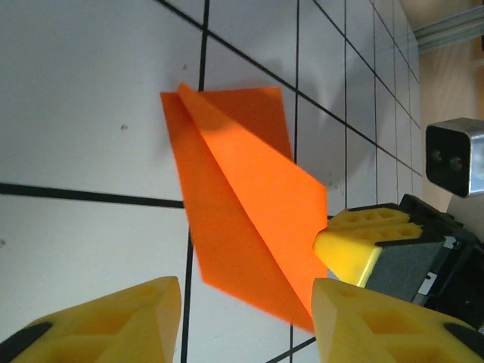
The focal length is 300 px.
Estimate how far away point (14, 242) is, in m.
0.10
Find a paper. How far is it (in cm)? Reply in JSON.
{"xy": [255, 208], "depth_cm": 18.1}
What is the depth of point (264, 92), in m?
0.20
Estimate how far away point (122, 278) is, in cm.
12.6
